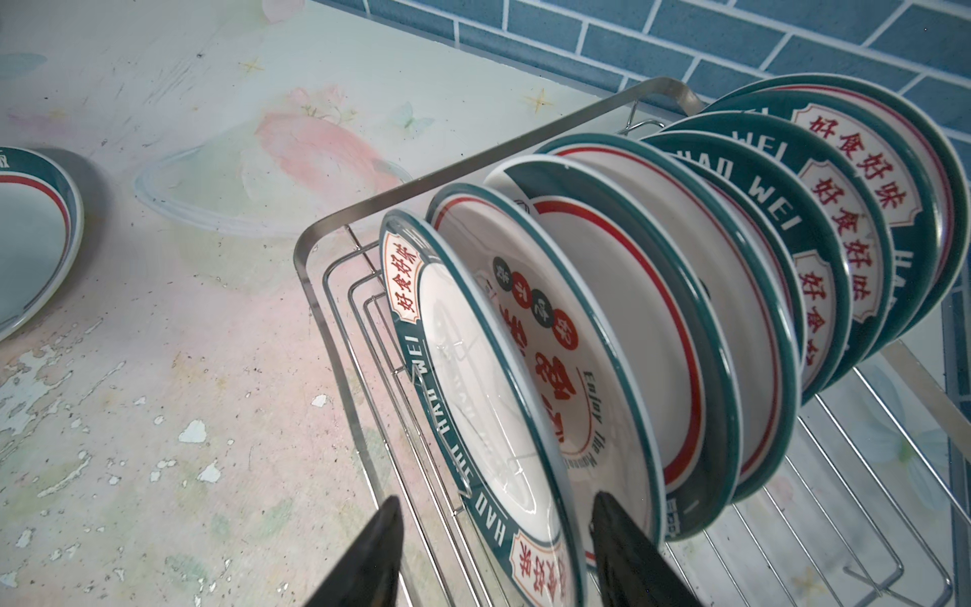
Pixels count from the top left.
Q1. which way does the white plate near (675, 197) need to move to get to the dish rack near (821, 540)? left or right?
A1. right

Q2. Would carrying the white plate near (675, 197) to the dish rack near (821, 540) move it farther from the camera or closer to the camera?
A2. farther

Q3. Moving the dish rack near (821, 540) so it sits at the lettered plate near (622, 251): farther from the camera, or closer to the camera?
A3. closer

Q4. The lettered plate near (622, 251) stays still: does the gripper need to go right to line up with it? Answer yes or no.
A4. yes

